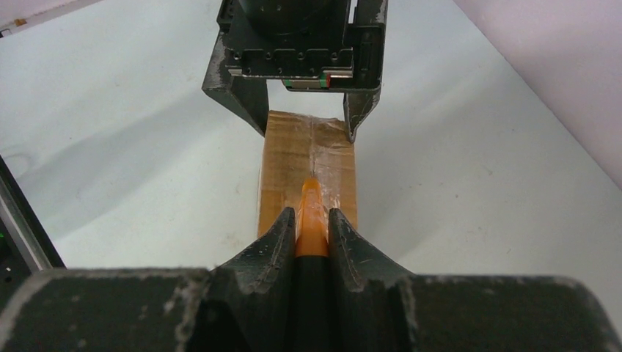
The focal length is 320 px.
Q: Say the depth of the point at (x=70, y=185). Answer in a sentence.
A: The point at (x=70, y=185) sits 14.8 in from the camera.
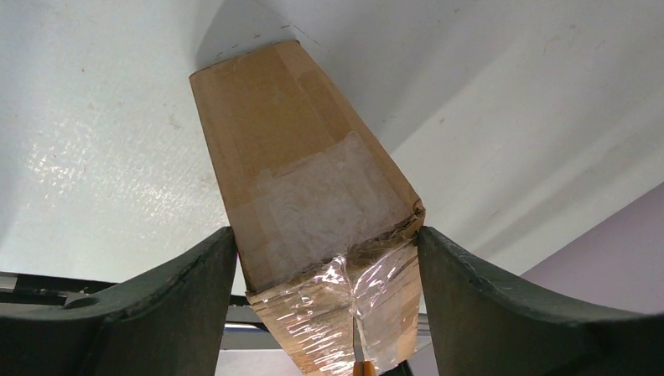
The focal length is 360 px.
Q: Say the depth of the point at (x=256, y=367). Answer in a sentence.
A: The point at (x=256, y=367) sits 25.6 in from the camera.
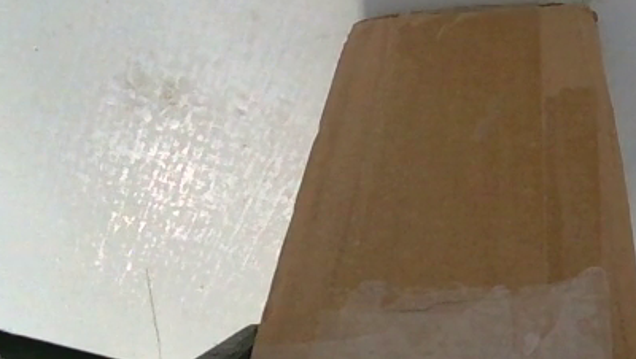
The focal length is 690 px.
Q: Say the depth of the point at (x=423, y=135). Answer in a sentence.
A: The point at (x=423, y=135) sits 6.5 in from the camera.
